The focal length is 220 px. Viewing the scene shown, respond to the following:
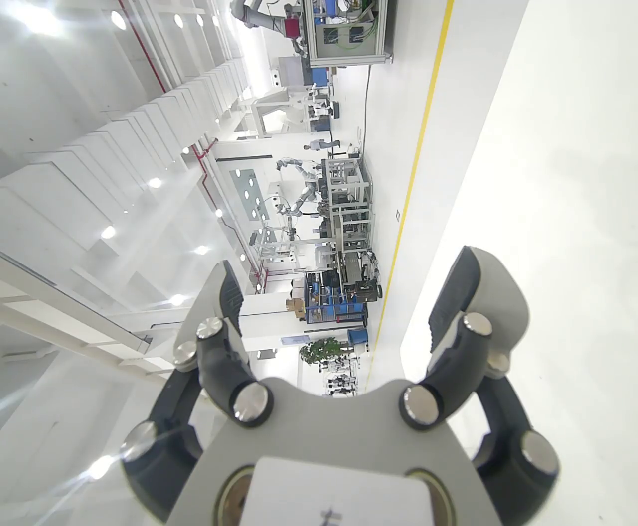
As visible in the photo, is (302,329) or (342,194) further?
(302,329)

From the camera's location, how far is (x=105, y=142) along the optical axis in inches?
94.42

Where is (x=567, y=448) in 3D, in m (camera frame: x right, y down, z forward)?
(0.229, 0.202, 0.219)

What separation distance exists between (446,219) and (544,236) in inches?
64.20

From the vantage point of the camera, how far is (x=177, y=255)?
15.874 feet

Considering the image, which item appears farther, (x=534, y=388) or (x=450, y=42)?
(x=450, y=42)

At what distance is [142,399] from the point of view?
14.138ft

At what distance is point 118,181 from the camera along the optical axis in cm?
259.9

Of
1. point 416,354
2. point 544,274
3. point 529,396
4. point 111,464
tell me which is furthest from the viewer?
point 111,464

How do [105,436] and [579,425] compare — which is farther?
[105,436]

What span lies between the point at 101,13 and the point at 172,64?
72.3 cm

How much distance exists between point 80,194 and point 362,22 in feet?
11.240

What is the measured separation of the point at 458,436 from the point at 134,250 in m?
4.963

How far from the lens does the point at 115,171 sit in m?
2.540

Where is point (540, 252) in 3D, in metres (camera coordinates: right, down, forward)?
(0.212, 0.007, 0.233)

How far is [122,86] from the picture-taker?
8.853 ft

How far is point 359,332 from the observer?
5849 mm

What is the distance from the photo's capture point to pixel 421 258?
2224mm

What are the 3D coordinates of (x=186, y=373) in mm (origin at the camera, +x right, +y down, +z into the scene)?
(-52, 44, 75)

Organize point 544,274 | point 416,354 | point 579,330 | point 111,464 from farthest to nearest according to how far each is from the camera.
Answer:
point 111,464, point 416,354, point 544,274, point 579,330

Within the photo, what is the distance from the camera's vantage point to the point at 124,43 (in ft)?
8.495

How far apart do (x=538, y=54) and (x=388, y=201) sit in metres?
3.040

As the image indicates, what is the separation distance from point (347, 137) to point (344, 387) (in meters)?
6.895
